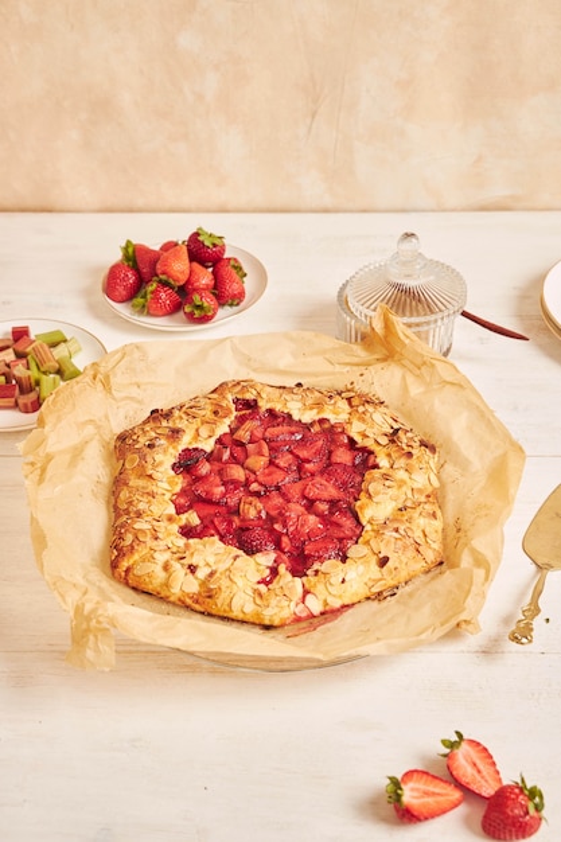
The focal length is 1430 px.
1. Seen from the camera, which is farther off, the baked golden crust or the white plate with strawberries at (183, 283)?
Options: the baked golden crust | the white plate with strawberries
the white plate with strawberries
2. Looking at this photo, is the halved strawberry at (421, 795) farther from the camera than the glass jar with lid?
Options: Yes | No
No
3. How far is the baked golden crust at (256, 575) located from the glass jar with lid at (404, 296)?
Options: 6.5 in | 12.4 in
12.4 in
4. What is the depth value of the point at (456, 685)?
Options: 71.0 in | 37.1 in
37.1 in
